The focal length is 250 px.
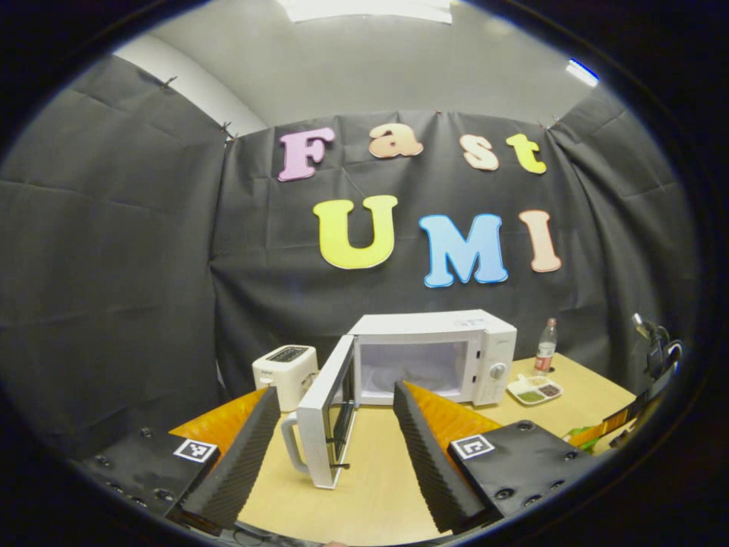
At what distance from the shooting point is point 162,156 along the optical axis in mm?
667

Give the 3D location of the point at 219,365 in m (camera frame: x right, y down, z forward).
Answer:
(-0.741, 0.549, 1.010)

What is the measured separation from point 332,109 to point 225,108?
4.143 ft

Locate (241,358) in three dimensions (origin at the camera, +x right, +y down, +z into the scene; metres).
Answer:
(-0.592, 0.481, 1.014)

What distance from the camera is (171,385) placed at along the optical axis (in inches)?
24.45

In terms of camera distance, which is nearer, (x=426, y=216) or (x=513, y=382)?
(x=513, y=382)

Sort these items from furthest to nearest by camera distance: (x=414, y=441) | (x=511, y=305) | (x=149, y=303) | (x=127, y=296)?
(x=511, y=305) → (x=149, y=303) → (x=127, y=296) → (x=414, y=441)

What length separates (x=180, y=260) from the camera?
80.3 centimetres

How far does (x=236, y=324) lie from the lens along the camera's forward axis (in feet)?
3.304

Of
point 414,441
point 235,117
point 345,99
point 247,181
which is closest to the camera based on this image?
point 414,441

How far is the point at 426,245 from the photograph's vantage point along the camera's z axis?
99.9cm

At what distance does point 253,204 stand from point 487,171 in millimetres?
1183

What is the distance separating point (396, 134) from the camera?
1086 millimetres

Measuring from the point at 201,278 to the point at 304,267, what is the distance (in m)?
0.485

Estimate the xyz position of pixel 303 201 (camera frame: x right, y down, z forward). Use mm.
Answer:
(-278, -383, 1061)

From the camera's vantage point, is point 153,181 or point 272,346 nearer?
point 153,181

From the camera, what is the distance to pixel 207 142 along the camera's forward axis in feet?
3.133

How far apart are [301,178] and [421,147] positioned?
0.638 meters

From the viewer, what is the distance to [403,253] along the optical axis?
1.001 m

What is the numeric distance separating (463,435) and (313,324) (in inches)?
37.85

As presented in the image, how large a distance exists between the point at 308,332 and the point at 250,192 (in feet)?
2.713

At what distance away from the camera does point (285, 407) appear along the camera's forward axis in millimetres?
594
